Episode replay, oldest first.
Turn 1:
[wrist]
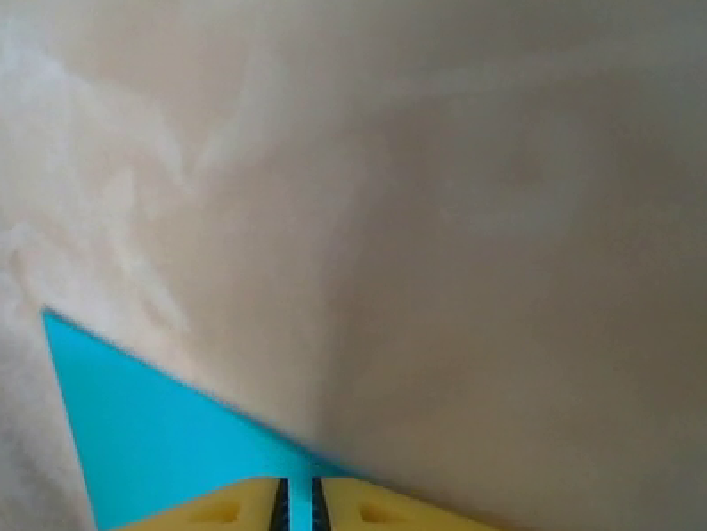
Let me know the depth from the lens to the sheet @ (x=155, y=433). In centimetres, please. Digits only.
12.6
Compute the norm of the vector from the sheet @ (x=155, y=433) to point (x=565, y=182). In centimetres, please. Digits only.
9.4
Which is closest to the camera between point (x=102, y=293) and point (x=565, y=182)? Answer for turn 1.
point (x=565, y=182)
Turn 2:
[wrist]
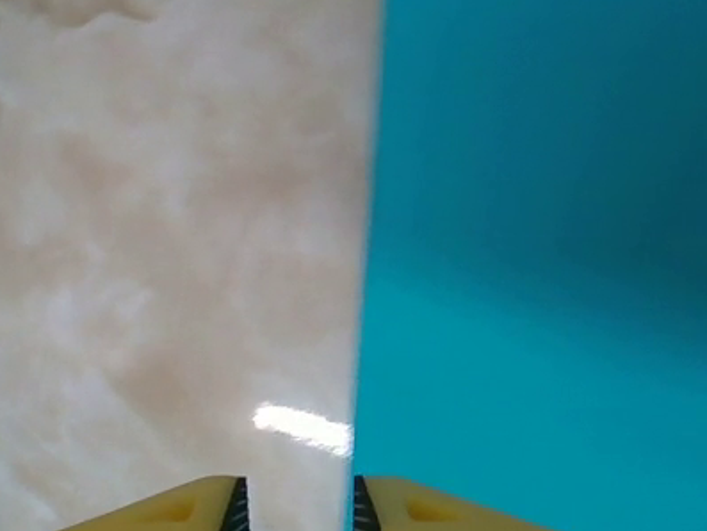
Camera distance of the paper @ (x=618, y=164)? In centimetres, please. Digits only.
13.9
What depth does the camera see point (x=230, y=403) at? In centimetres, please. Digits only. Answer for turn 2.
18.6
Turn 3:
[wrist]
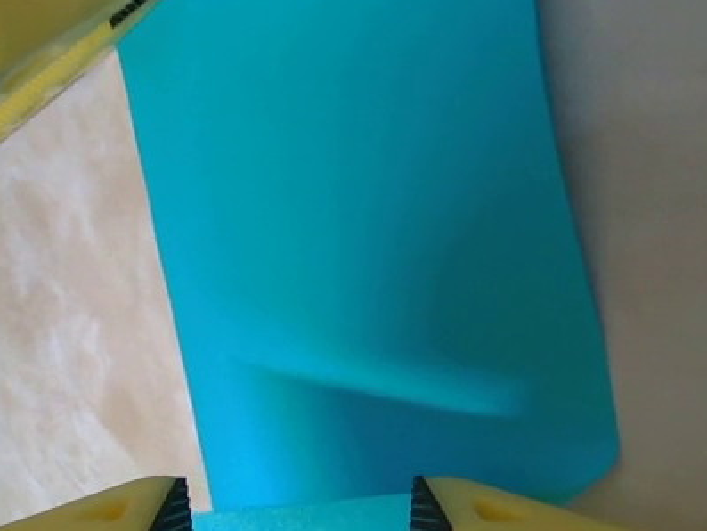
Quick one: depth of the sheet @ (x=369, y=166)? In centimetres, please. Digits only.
10.4
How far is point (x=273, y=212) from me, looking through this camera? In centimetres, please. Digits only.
12.1
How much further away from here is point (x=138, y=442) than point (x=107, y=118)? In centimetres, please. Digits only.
3.0
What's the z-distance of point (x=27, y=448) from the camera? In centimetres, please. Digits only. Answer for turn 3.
25.6
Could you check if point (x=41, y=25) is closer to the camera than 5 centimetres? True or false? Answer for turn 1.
False
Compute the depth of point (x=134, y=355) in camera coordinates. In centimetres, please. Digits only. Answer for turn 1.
12.0
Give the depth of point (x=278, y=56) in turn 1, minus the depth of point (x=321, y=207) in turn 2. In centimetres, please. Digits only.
-9.3
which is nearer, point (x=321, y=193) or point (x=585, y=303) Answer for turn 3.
point (x=585, y=303)
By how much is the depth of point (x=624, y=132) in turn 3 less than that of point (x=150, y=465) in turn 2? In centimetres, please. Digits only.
12.2
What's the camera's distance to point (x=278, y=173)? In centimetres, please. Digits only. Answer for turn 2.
17.0
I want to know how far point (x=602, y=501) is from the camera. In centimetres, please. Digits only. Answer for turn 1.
7.0
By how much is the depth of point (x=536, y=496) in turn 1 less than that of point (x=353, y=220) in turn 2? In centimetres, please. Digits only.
8.9
